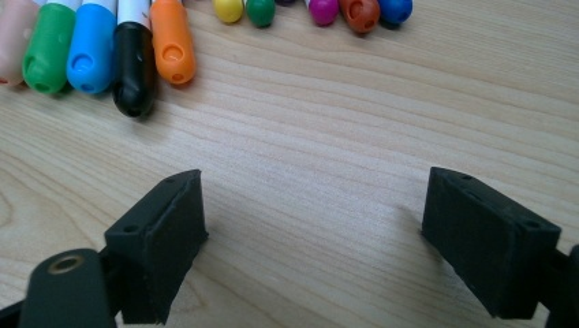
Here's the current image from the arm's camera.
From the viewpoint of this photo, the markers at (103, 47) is 12.6 centimeters away.
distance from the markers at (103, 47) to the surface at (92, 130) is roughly 3.7 centimeters
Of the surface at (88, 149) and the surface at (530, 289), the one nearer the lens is the surface at (530, 289).
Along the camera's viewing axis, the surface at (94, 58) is 12.2 centimeters out.
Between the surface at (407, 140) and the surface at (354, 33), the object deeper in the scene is the surface at (354, 33).
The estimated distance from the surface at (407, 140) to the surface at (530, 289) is 7.0 centimeters.
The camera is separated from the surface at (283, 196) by 10.9 centimeters.
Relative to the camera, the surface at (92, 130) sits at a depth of 12.2 centimeters.
